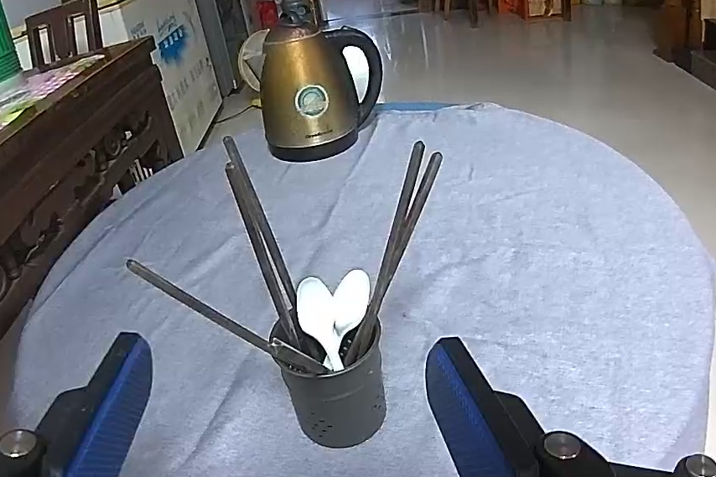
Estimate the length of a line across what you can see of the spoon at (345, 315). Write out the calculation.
True size ≈ 6.3 cm
Opposite edges: (338, 346), (358, 269)
Apparent size = √((358 - 338)² + (346 - 269)²) = 80 px
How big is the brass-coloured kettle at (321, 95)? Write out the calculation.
True size ≈ 20.8 cm
Opposite edges: (321, 30), (321, 158)
Apparent size = 158 - 30 = 128 px
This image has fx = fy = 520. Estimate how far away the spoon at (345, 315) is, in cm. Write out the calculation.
Distance from the camera = focal length × true size / apparent size = 520 × 6.3 / 80 = 41.0 cm
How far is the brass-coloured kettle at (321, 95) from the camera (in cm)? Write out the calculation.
Distance from the camera = focal length × true size / apparent size = 520 × 20.8 / 128 = 84.5 cm
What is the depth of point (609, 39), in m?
2.994
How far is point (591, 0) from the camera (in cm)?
391.1
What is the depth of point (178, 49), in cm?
242.5
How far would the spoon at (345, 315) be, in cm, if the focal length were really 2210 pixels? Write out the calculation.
Distance from the camera = focal length × true size / apparent size = 2210 × 6.3 / 80 = 174.0 cm
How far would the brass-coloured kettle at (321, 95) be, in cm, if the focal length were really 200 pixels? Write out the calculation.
Distance from the camera = focal length × true size / apparent size = 200 × 20.8 / 128 = 32.5 cm
